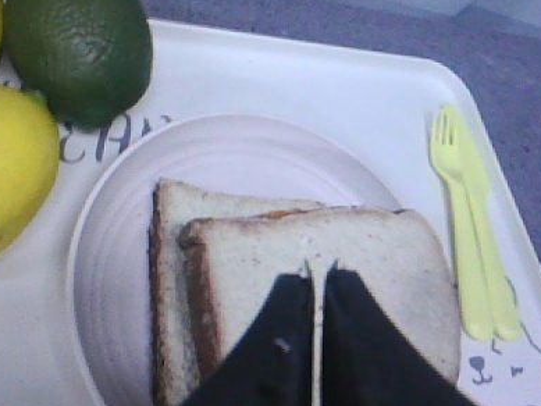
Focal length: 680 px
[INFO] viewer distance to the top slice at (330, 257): 12.0 inches
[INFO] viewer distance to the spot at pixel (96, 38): 11.5 inches
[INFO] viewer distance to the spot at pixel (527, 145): 20.1 inches
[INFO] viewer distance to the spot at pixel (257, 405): 3.1 inches
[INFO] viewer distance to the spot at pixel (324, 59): 17.1 inches
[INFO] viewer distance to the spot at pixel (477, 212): 17.2 inches
